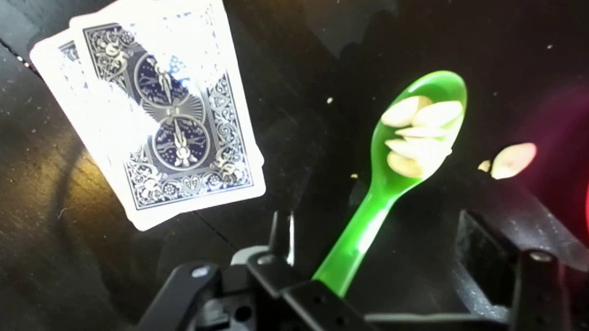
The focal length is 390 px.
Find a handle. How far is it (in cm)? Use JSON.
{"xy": [337, 270], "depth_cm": 17.3}
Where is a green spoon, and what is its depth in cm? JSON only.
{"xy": [439, 85], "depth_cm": 15.4}
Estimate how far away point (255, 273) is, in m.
0.114
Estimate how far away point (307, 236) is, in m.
0.184
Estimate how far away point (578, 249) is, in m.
0.189
